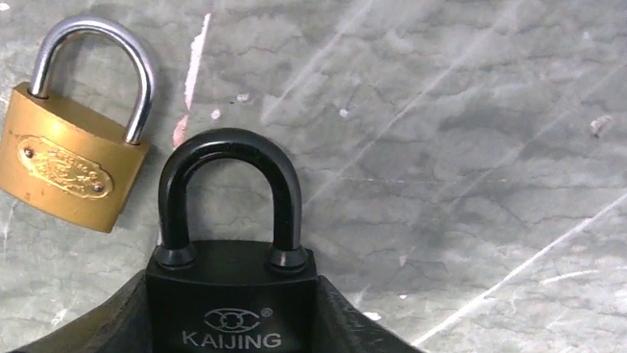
- Sweeping across the image from its right edge, which of the black padlock seen at <230, 288> or the brass padlock seen at <69, 154> would the gripper draw level with first?
A: the brass padlock B: the black padlock
- B: the black padlock
- If y counts upward from the bottom of the image, does max(y of the brass padlock seen at <69, 154>, y of the black padlock seen at <230, 288>) equal the y of the brass padlock seen at <69, 154>?
A: yes B: no
- A: yes
- If pixel rows were numbered from the bottom of the photo upward, which of the black padlock seen at <230, 288> or the brass padlock seen at <69, 154> would sit on a higher-numbered row?
A: the black padlock B: the brass padlock
- B: the brass padlock
- In the camera's image, would moving the brass padlock seen at <69, 154> straight to the right head it toward the black padlock seen at <230, 288>?
A: no B: yes
- B: yes
